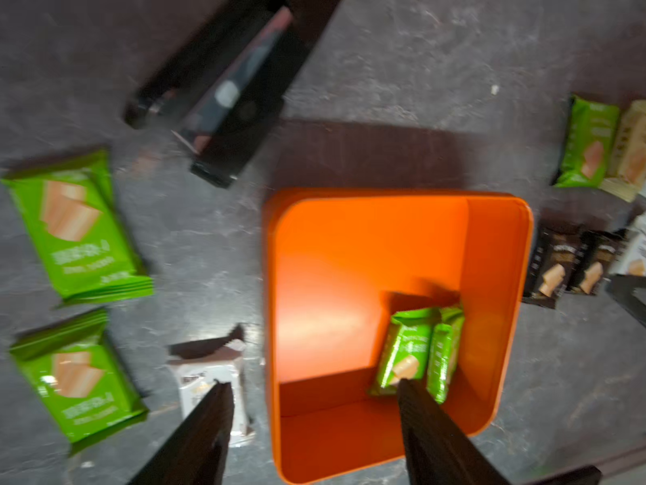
> What lateral correction lines the TCP up with the white packet located at 218,367, in inches? A rough figure will do. Count right as positive.
-3
> How much farther forward along the gripper's pointing direction is the black packet located at 554,260 than the fingertips, in inches? A rough figure will do.
7
> Give the horizontal offset in the image from the fingertips to the green packet located at 62,196. Use inches. A rough figure will do. Positive means right.
-6
> Still short of the green packet located at 62,196 after the jaws advance 1.3 inches straight ahead?
yes
> Which one, up or down in the camera frame, makes the tool point straight at the green packet located at 62,196?
up
> The black packet located at 554,260 left of the gripper?
no
